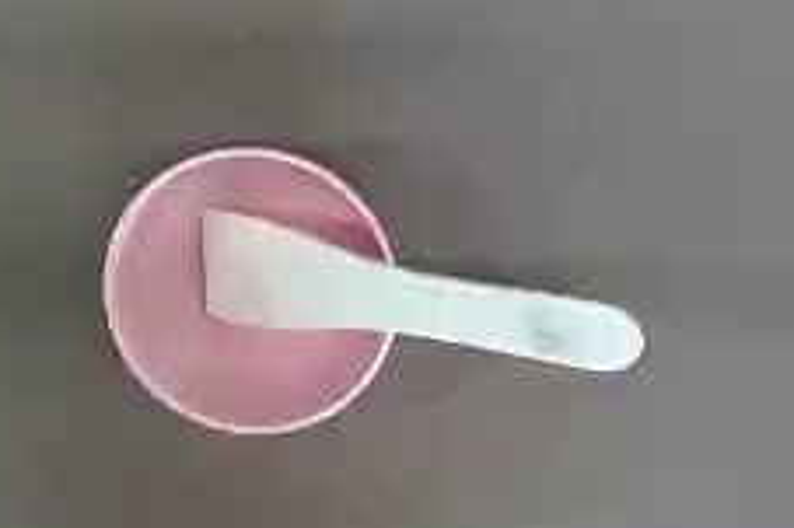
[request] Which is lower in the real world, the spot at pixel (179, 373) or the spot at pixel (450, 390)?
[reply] The spot at pixel (450, 390).
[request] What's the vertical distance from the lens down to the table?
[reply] ~57.4 centimetres.
